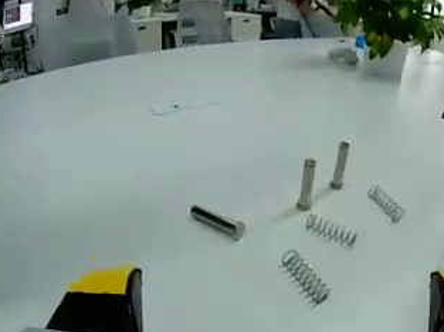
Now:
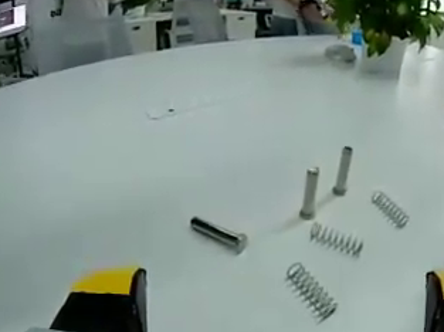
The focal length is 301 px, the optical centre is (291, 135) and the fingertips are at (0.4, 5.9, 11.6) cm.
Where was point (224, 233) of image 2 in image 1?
[222, 221]
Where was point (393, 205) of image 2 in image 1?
[389, 199]
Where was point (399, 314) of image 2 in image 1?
[396, 307]
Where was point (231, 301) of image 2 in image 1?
[228, 286]
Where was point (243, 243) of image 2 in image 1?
[241, 231]
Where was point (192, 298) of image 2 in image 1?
[190, 283]
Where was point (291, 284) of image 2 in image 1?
[286, 271]
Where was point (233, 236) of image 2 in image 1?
[231, 224]
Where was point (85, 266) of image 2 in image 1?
[87, 255]
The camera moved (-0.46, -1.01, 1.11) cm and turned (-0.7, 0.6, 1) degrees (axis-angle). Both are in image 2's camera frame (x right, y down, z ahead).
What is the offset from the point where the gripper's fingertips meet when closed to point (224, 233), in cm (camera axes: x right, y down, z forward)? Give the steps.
Match in image 1: (222, 221)
Lens distortion: too large to triangulate
Depth by eye ≈ 26.1 cm
Right of the camera ≈ -6.2 cm
Down from the camera ≈ 9.0 cm
Offset = (right, down, depth) − fingertips = (-6.2, 9.0, 26.1) − (0.4, 5.9, 11.6) = (-6.6, 3.1, 14.5) cm
Would the fingertips close on that exact spot? no
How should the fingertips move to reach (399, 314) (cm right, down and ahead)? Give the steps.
Match in image 1: (396, 307)
Lens distortion: too large to triangulate
Depth by eye ≈ 20.3 cm
Right of the camera ≈ 8.8 cm
Down from the camera ≈ 14.6 cm
Offset = (right, down, depth) − fingertips = (8.8, 14.6, 20.3) − (0.4, 5.9, 11.6) = (8.4, 8.7, 8.7) cm
Would the fingertips close on that exact spot? no
